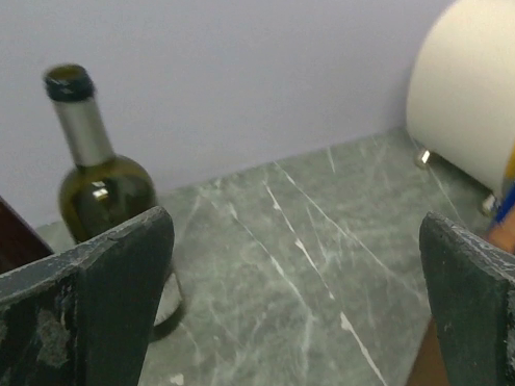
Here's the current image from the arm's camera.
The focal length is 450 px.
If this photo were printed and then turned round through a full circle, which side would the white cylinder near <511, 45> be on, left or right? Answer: right
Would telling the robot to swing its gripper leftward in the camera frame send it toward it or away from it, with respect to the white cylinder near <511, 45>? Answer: away from it
